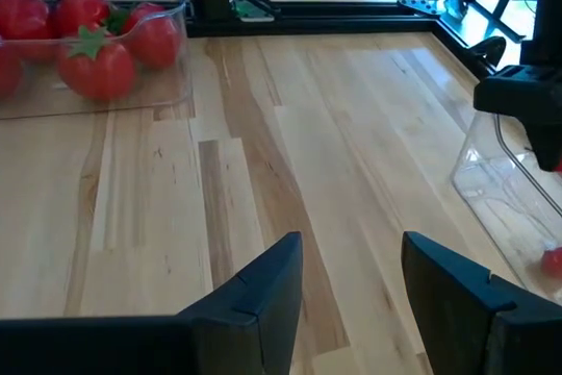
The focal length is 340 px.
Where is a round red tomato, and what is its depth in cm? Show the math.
Pixel: (78, 17)
Endpoints: (54, 18), (105, 18)
Size in pixels = 105 − 54 = 51 px
Actual size ≈ 5.2 cm
Depth = focal length × actual size ÷ size in pixels = 340 × 5.2 ÷ 51 = 34.7 cm
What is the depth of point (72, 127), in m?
0.34
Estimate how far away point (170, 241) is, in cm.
27.4
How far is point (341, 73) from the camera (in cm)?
47.1
